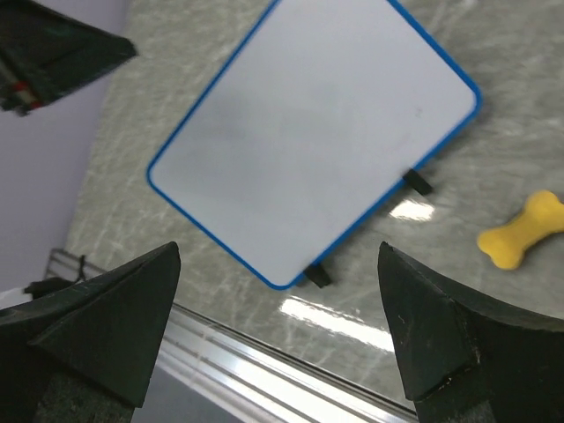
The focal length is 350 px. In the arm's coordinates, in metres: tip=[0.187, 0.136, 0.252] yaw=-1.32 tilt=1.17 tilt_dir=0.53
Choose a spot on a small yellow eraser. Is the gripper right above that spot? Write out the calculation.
Small yellow eraser: at (506, 242)
Spot straight below the gripper: (419, 269)
Error right in the image: about 0.080 m
Error up in the image: about 0.021 m
Image right, in the arm's axes = (cos(yaw), sin(yaw)) = (cos(-1.32), sin(-1.32)) = (0.248, -0.969)
Image up, in the arm's axes = (-sin(yaw), cos(yaw)) = (0.969, 0.248)
Move = error right * image right + error up * image up = 0.080 * (0.248, -0.969) + 0.021 * (0.969, 0.248) = (0.040, -0.072) m
Target = tip + move = (0.187, 0.136) + (0.040, -0.072) = (0.227, 0.064) m
Distance to move = sqrt(0.040^2 + (-0.072)^2) = 0.082 m
Lined up (within 0.02 m)? 0.082 >= 0.02, so no
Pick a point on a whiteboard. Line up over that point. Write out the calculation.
Whiteboard: at (337, 97)
Spot straight below the gripper: (419, 269)
Error right in the image: about -0.042 m
Error up in the image: about 0.163 m
Image right, in the arm's axes = (cos(yaw), sin(yaw)) = (cos(-1.32), sin(-1.32)) = (0.248, -0.969)
Image up, in the arm's axes = (-sin(yaw), cos(yaw)) = (0.969, 0.248)
Move = error right * image right + error up * image up = -0.042 * (0.248, -0.969) + 0.163 * (0.969, 0.248) = (0.148, 0.081) m
Target = tip + move = (0.187, 0.136) + (0.148, 0.081) = (0.335, 0.217) m
Distance to move = sqrt(0.148^2 + 0.081^2) = 0.169 m
Already lined up (within 0.02 m)? 0.169 >= 0.02, so no
